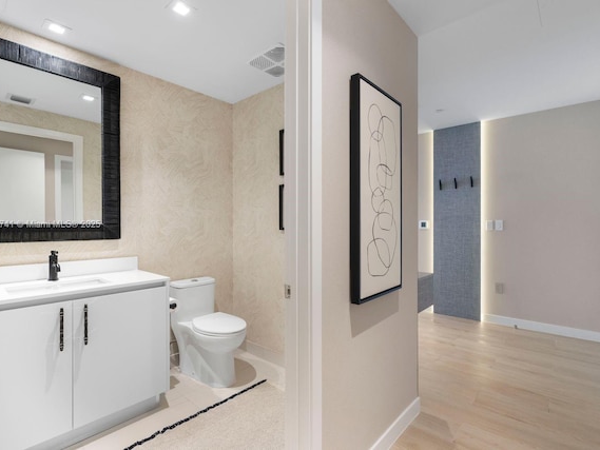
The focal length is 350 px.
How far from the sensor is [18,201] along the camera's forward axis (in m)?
2.27

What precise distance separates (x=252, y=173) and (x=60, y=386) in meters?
2.11

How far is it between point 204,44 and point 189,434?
2516 millimetres

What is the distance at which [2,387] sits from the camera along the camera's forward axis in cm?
178

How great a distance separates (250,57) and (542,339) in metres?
3.84

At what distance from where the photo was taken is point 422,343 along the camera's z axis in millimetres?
3553

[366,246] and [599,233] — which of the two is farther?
[599,233]

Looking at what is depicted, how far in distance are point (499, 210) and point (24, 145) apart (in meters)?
4.49

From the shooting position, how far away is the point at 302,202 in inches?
58.7

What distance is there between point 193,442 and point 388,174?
6.15 feet

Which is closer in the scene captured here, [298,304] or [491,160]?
[298,304]

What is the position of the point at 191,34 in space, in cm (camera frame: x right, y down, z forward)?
(-71, -126, 234)

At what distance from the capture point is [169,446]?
1993 mm

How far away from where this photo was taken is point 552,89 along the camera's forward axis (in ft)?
10.5

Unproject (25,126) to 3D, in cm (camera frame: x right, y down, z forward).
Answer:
(-178, -64, 232)

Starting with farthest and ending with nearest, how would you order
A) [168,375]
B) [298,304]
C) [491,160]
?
[491,160], [168,375], [298,304]

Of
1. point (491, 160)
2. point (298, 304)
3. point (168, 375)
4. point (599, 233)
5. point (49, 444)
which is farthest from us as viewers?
point (491, 160)

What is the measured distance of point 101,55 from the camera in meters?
2.58

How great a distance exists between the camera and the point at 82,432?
6.79ft

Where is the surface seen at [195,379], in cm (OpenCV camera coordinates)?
(-81, 121, 276)

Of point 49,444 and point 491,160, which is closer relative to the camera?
point 49,444

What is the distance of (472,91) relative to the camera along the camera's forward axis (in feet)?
10.7

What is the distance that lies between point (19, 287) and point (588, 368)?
422cm
